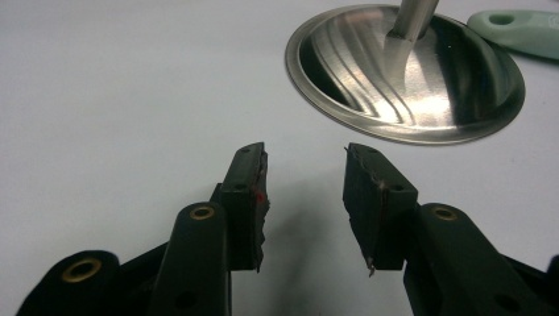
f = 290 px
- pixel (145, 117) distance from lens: 6in
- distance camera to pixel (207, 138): 6in
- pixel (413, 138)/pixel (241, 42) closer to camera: Pixel (413, 138)
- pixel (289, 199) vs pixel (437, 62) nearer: Pixel (289, 199)
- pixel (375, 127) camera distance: 6in
